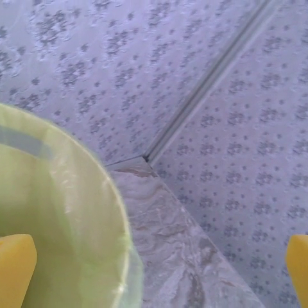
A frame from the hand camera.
**Question:** Side offset from my fingertips to the bin at (116, 257)?
**Answer:** left 0.039 m

**Question:** Report the bin at (116, 257)'s offset above or below the gripper's aim line in the gripper frame.
**Answer:** down 0.112 m

**Question:** Estimate how far from the lens the bin at (116, 257) is.
**Answer:** 0.229 m

